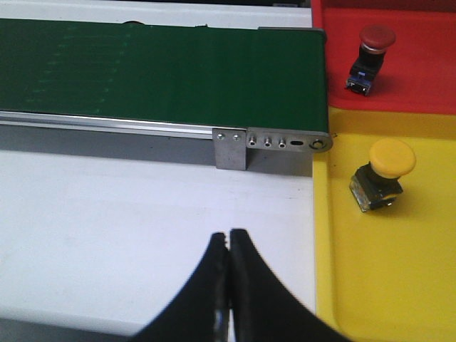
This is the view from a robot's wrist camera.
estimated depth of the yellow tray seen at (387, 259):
0.32 meters.
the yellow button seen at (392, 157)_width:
0.04 meters.
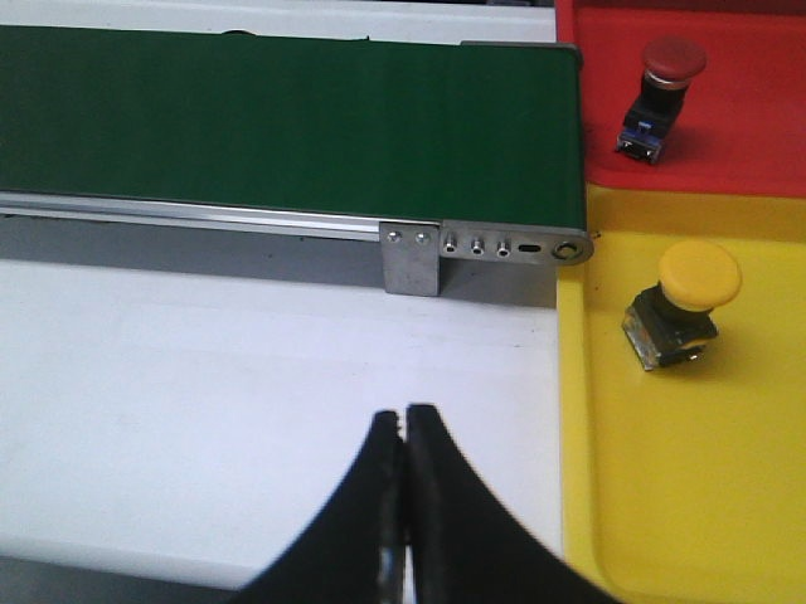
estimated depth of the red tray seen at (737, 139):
0.45 meters.
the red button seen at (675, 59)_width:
0.04 meters.
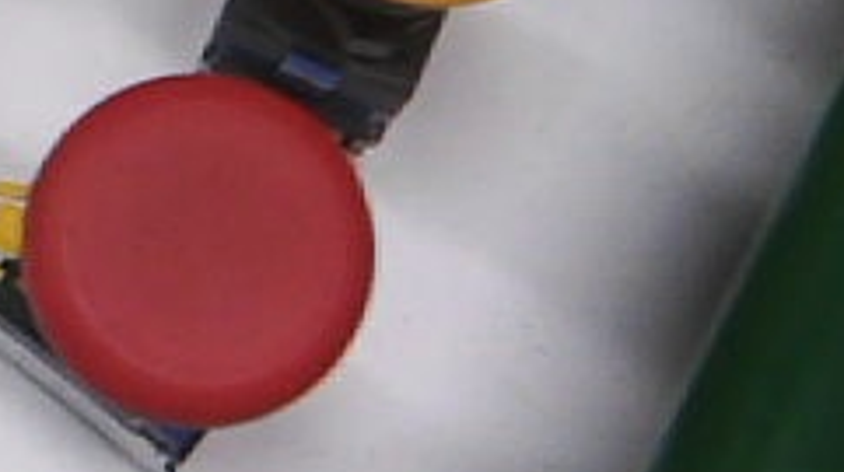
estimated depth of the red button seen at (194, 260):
0.18 meters.
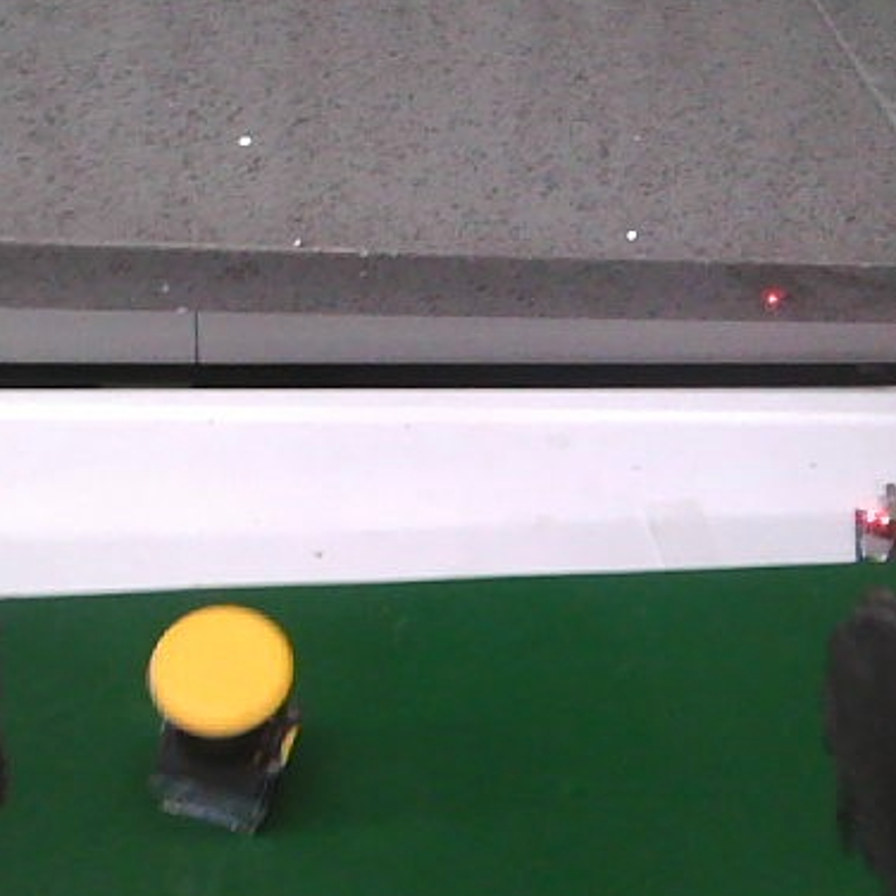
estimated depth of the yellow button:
0.31 meters.
